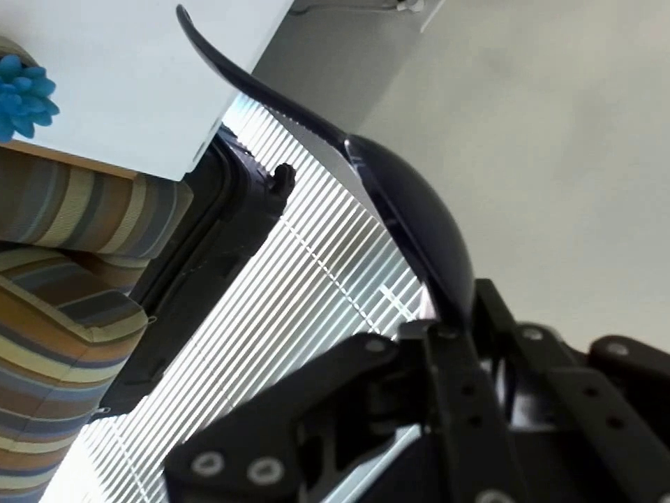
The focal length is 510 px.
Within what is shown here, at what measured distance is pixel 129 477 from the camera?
1274mm

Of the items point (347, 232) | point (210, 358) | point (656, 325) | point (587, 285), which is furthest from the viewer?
point (210, 358)

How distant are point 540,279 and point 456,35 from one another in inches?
17.43

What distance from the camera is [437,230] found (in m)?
0.14

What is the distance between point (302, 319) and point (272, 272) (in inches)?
5.15

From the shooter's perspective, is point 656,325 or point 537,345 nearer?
point 537,345

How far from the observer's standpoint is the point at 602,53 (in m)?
0.73

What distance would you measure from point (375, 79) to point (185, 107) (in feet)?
1.68

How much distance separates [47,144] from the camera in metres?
0.48

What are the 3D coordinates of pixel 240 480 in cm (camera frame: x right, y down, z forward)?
(-1.5, 3.7, 8.4)

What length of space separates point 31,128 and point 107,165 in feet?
0.60

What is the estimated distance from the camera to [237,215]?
99.4 cm

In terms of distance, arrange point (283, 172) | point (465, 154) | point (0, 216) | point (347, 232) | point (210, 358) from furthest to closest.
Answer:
point (210, 358) > point (283, 172) > point (347, 232) > point (465, 154) > point (0, 216)

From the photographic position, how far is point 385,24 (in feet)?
3.15

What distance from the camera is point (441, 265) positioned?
0.464 feet

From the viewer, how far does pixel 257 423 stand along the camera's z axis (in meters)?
0.10

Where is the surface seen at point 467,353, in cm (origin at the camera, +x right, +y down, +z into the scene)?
(3.0, 2.3, 11.4)

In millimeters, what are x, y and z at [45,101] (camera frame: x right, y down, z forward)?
(-207, -108, 385)

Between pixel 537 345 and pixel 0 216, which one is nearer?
pixel 537 345

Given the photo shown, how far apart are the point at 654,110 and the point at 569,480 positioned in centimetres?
76.4

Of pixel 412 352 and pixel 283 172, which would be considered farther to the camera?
pixel 283 172

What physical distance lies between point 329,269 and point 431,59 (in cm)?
43.2

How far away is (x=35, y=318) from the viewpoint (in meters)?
0.57
